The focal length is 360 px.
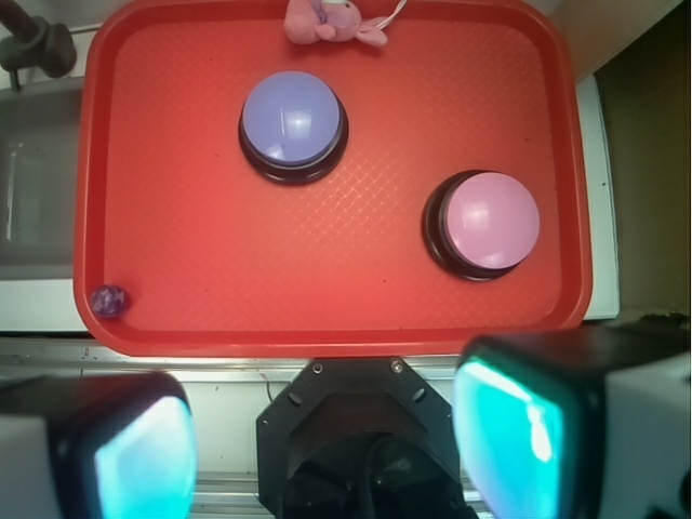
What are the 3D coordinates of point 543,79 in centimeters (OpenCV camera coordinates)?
(18.9, -16.3, 29.8)

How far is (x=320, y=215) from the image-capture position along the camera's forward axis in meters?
0.287

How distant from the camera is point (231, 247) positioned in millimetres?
285

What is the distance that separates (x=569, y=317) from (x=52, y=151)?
17.81 inches

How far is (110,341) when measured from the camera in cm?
26.5

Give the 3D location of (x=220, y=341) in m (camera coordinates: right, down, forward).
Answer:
(-0.083, 0.059, 0.273)

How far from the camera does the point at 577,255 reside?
279mm

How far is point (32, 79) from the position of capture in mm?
292

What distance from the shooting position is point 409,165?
11.43 inches

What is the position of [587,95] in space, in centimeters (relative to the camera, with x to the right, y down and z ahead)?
(23.4, -15.3, 30.0)

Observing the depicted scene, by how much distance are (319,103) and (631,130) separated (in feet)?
0.853

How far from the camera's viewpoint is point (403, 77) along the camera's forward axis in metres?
0.294

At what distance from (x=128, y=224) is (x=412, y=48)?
280 millimetres

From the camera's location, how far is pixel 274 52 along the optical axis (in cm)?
29.5

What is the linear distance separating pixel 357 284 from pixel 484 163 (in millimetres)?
147

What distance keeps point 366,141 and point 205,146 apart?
0.431 feet

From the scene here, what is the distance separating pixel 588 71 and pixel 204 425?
424 millimetres

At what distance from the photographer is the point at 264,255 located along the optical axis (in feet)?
0.935
